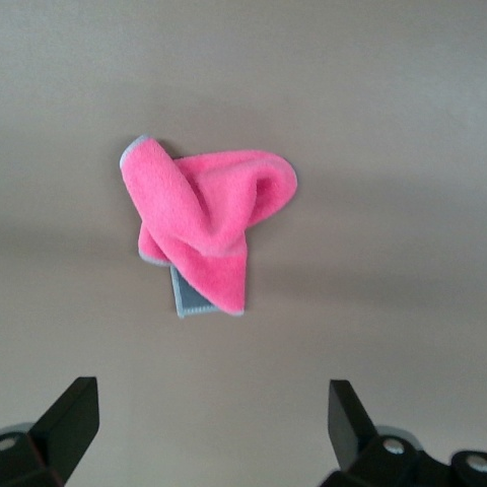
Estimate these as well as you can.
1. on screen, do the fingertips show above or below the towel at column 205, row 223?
Below
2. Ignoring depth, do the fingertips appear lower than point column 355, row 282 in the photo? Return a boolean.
True
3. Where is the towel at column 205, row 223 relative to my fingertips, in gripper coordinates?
Left by 0.7 in, up by 2.3 in, forward by 6.8 in
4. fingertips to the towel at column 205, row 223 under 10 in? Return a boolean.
True
